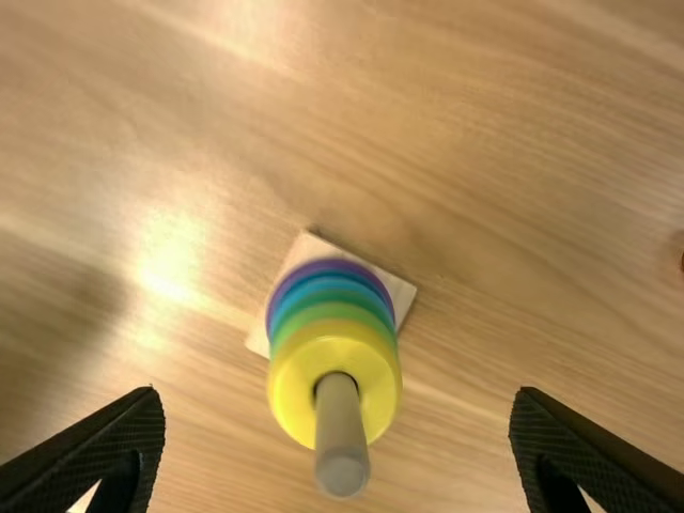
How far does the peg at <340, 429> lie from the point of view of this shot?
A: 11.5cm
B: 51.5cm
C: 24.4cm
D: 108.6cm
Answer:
A
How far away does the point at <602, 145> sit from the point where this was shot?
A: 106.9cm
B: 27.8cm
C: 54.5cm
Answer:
B
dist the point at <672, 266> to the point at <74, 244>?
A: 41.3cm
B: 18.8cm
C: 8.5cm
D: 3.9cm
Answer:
A
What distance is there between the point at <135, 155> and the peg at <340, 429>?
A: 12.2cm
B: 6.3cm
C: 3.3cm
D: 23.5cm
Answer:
D
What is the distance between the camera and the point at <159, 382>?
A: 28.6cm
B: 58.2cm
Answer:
A
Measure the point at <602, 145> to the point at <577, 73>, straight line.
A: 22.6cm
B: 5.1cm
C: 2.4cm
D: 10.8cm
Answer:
B
